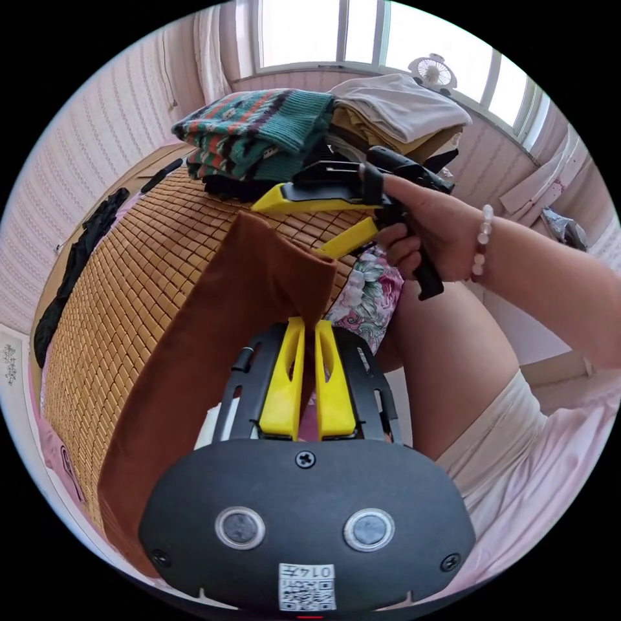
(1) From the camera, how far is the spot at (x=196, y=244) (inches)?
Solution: Maybe 12.6 inches.
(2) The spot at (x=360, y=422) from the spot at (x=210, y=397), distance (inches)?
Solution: Somewhere around 9.0 inches.
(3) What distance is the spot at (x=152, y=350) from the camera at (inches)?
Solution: Somewhere near 9.6 inches.
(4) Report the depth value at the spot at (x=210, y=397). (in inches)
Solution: Estimated at 8.4 inches.
